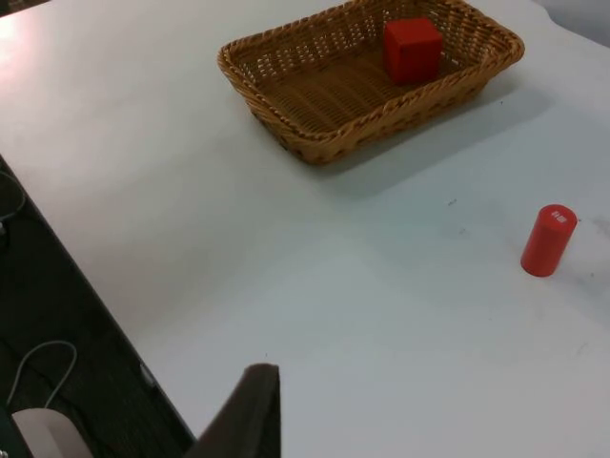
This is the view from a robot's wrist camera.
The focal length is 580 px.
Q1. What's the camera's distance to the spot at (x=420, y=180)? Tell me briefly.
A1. 0.576 m.

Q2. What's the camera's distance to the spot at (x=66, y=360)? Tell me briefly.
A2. 1.365 m.

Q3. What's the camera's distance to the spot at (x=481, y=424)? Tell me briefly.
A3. 0.405 m.

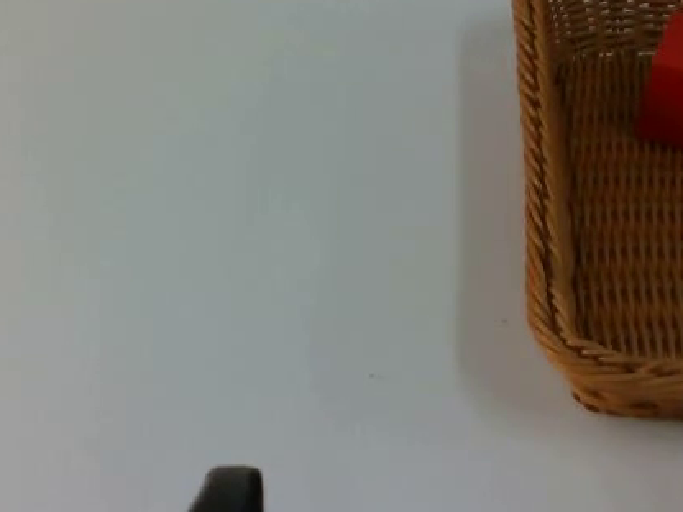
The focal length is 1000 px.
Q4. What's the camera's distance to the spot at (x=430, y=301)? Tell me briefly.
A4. 0.503 m.

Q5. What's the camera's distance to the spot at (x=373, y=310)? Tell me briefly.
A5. 0.500 m.

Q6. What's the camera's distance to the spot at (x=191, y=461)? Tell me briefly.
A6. 0.447 m.

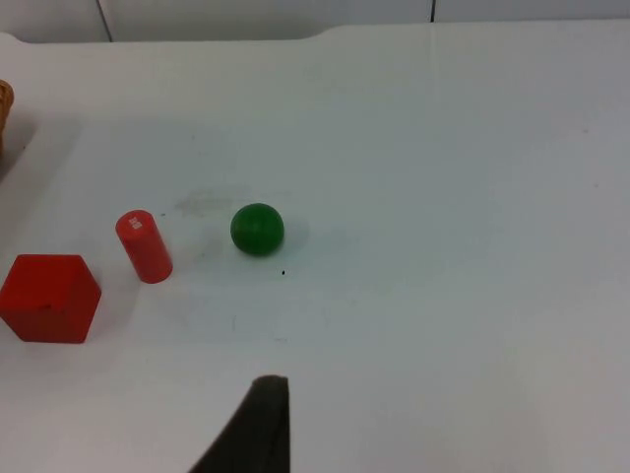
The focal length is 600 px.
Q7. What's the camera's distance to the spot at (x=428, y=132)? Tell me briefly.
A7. 0.601 m.

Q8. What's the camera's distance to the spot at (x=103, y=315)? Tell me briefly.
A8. 0.474 m.

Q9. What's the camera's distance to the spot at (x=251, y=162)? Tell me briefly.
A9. 0.586 m.

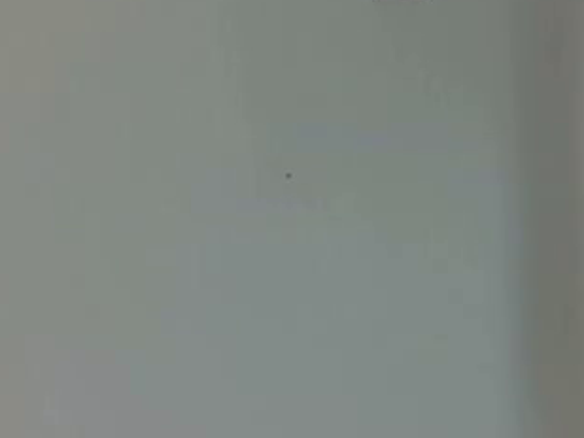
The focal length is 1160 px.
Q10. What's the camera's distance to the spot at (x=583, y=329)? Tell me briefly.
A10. 0.341 m.

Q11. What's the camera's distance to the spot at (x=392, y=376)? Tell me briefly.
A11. 0.324 m.

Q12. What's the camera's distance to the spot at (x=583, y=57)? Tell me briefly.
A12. 0.334 m.

